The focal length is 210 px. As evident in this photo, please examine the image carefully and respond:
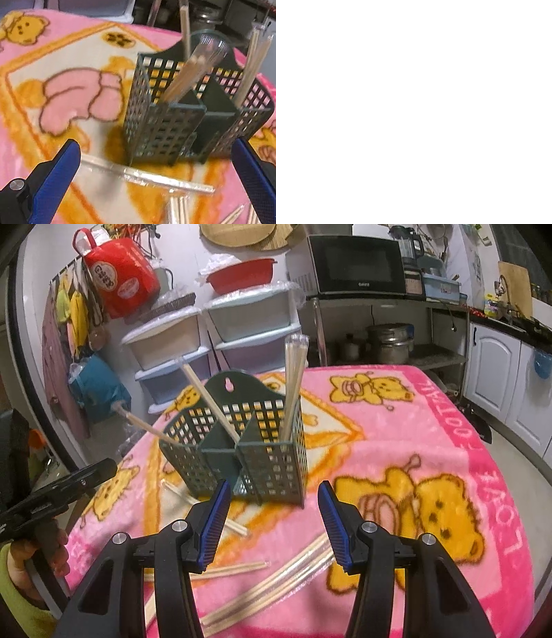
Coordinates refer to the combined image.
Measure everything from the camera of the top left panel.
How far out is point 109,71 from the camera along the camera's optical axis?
403 millimetres

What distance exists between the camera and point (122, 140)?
28.8 centimetres

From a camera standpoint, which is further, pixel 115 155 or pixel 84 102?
pixel 84 102

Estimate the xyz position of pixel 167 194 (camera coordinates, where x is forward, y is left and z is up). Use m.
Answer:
(0.241, -0.034, -0.101)

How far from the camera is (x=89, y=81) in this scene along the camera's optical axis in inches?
14.41

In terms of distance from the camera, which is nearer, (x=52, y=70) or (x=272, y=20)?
(x=52, y=70)

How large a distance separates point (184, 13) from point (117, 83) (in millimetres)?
209

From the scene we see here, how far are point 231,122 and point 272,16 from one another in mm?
1617

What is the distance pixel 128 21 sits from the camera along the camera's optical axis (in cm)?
77.8

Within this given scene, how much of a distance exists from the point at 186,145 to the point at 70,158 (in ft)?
0.569

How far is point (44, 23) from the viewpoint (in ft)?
1.613

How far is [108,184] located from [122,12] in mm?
725

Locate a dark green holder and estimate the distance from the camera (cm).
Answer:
[187,116], 21.2 cm

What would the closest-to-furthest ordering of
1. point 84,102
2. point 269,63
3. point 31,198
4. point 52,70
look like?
point 31,198, point 84,102, point 52,70, point 269,63

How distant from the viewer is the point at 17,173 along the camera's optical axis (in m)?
0.209

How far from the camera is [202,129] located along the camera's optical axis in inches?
9.98

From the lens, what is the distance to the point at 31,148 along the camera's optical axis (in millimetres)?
239

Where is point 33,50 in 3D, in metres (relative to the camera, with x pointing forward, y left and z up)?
(0.394, 0.223, 0.123)
